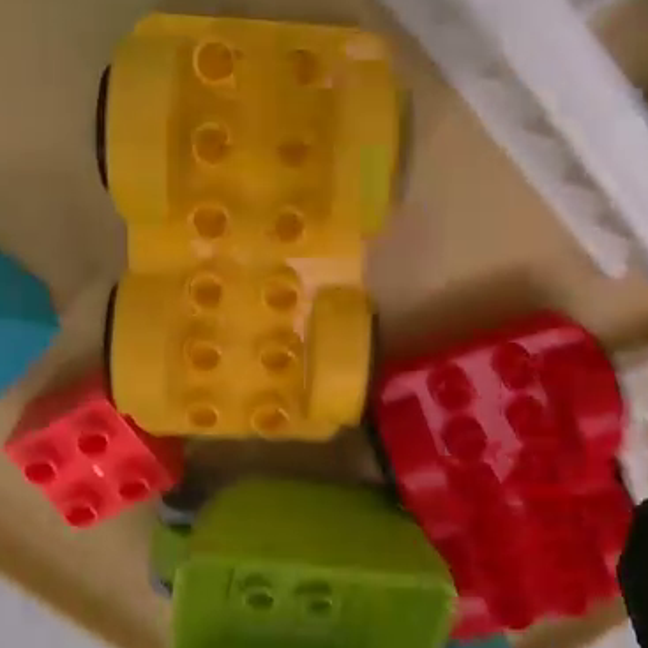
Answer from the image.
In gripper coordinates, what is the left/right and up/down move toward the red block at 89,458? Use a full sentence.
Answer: To center the red block at 89,458 on the tool axis, the gripper moves 2.0 in left and 1.5 in down.
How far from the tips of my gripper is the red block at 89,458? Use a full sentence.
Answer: Right now, the red block at 89,458 is 3.5 in from the gripper tips.
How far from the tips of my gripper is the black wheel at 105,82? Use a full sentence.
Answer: Right now, the black wheel at 105,82 is 3.8 in from the gripper tips.
